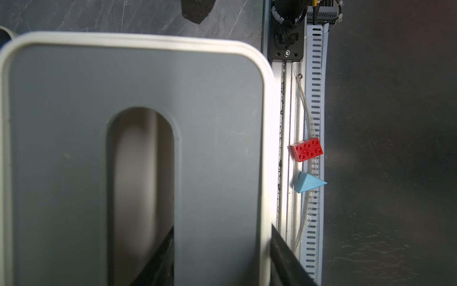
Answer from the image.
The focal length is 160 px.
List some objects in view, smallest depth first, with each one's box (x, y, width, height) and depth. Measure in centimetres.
light blue triangular block: [294, 172, 34, 21]; 30.1 cm
red toy brick: [290, 138, 33, 24]; 31.1 cm

